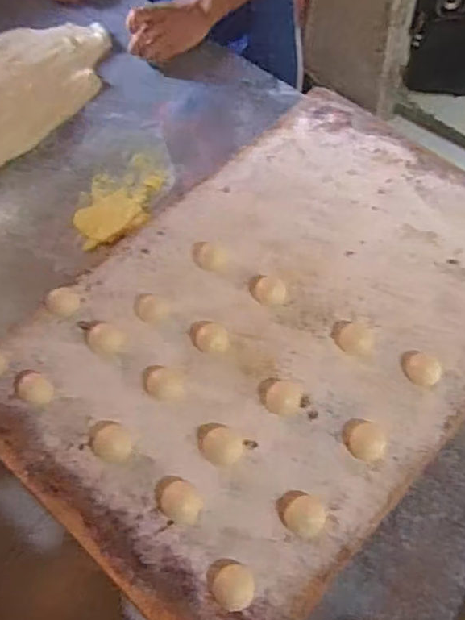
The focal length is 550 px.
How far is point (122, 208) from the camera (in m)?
0.726
